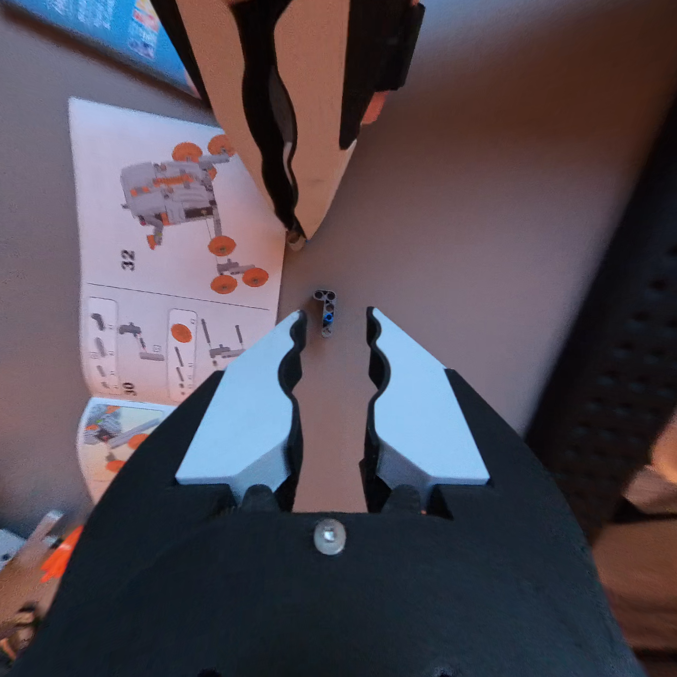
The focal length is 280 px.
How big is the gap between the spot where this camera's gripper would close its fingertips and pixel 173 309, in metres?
0.115

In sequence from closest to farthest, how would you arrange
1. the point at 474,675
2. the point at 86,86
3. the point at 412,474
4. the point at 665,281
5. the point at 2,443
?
1. the point at 474,675
2. the point at 412,474
3. the point at 86,86
4. the point at 665,281
5. the point at 2,443

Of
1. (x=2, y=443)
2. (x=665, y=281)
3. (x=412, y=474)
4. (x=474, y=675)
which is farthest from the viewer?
(x=2, y=443)

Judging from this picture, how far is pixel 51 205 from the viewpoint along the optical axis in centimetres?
17.0

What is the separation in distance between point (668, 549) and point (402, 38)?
28.61 inches

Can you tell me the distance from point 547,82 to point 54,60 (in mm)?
276

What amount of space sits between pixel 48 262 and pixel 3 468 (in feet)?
0.559

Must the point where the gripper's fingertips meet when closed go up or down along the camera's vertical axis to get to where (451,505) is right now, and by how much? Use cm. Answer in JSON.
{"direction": "down", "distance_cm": 4.9}

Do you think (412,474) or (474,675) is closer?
(474,675)

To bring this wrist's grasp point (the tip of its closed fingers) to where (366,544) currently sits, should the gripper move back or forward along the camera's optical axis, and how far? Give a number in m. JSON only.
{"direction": "back", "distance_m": 0.104}

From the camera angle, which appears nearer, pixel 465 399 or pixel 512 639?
pixel 512 639

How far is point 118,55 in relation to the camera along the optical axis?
0.150m

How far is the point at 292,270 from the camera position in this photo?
19.0 centimetres

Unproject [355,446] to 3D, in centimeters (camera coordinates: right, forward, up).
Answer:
(1.4, 23.3, -8.9)

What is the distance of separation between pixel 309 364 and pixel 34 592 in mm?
331

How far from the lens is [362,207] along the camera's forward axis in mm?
181

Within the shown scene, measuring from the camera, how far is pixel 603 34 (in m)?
0.162

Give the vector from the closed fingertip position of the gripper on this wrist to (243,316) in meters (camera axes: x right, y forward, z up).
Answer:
(-0.064, 0.041, 0.001)

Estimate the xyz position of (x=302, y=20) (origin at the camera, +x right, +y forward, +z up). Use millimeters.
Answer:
(-11, 84, 94)

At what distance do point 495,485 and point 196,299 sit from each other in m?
0.190

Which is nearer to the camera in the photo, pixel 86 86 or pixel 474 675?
pixel 474 675

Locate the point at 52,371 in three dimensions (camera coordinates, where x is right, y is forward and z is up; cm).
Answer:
(-20.1, 19.9, -2.3)

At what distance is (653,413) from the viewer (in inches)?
8.49

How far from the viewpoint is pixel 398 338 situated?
0.109 m

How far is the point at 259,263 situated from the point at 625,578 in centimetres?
224.8

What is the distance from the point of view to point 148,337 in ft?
0.628

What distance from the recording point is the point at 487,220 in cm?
18.8
